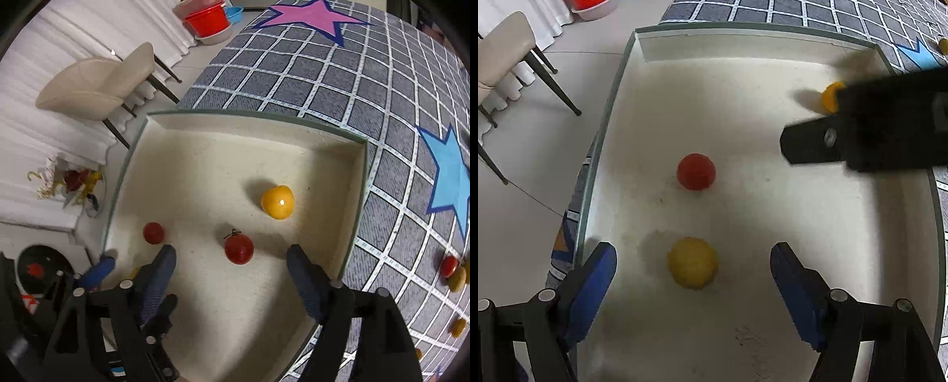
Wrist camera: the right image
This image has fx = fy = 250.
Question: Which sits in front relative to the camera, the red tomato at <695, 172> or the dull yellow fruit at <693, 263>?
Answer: The dull yellow fruit.

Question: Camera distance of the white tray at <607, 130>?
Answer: About 13.0 centimetres.

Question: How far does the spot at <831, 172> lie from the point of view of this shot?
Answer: About 14.6 centimetres.

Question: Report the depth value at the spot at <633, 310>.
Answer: About 12.5 centimetres.

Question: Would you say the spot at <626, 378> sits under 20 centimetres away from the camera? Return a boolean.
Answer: True

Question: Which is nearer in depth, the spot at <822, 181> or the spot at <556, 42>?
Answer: The spot at <822, 181>.

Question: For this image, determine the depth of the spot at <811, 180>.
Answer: About 14.5 centimetres.

